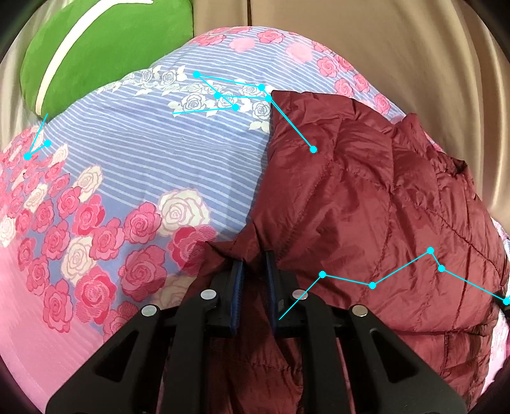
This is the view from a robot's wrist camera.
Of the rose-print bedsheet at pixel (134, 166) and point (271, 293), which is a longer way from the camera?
The rose-print bedsheet at pixel (134, 166).
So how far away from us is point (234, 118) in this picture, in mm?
Roughly 172 mm.
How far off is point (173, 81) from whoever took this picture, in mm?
Roughly 171 mm.
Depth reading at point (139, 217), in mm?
Roughly 111 mm.
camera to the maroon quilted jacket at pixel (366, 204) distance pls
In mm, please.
Roughly 137 mm.
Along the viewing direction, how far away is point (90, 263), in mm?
Roughly 87 mm.
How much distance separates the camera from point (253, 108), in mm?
Roughly 176 mm.
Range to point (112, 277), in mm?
Roughly 86 mm.
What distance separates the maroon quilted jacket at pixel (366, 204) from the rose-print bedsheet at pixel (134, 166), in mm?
Roughly 189 mm.
